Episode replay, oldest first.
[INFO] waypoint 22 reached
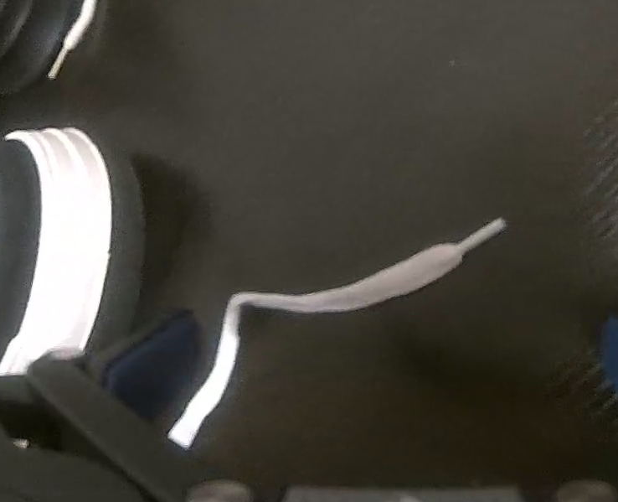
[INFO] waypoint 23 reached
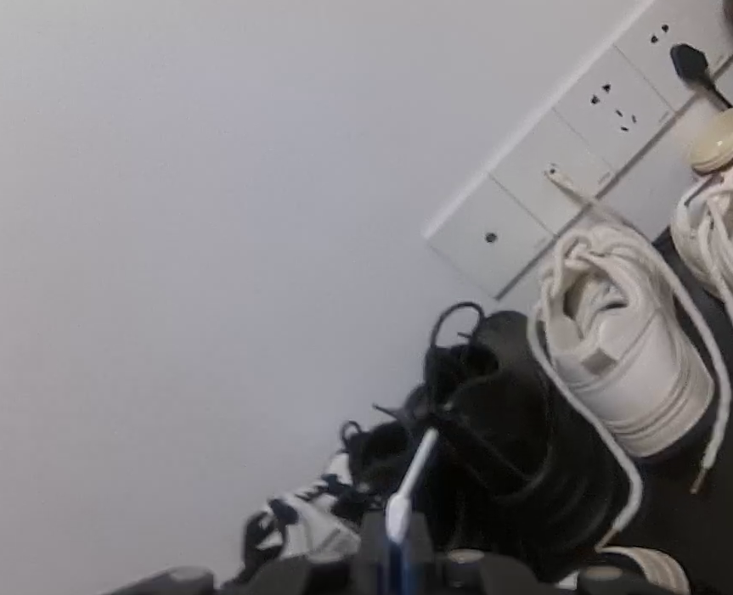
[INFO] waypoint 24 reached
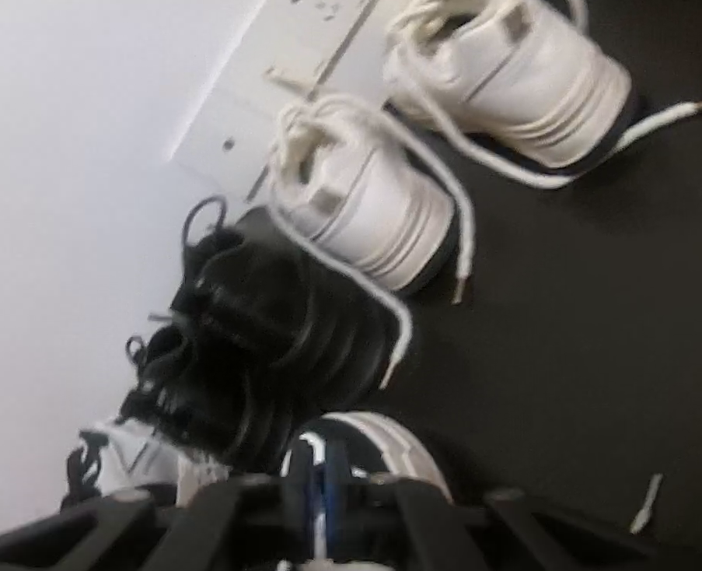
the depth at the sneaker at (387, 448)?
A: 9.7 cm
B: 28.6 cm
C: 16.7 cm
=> B: 28.6 cm
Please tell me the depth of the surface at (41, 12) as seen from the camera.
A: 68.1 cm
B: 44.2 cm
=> B: 44.2 cm
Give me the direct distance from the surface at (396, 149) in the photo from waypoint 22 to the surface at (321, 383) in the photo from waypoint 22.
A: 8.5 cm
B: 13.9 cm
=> A: 8.5 cm
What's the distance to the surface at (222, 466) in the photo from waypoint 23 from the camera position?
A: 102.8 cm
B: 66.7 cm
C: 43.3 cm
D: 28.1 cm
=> B: 66.7 cm
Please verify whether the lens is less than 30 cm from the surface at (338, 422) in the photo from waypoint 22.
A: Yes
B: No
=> A: Yes
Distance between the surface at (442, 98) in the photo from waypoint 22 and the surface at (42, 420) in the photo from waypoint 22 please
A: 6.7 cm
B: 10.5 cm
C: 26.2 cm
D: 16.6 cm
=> D: 16.6 cm
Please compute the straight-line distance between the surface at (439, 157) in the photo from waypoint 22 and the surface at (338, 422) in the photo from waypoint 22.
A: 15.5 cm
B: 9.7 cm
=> B: 9.7 cm
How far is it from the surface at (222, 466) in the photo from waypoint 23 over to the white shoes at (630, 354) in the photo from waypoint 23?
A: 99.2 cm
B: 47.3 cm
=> B: 47.3 cm
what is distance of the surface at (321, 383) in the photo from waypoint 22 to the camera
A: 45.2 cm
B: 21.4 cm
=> B: 21.4 cm
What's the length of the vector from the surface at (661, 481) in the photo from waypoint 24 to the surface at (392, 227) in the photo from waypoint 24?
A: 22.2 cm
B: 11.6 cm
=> A: 22.2 cm
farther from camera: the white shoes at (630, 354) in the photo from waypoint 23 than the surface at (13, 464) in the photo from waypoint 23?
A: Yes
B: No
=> B: No
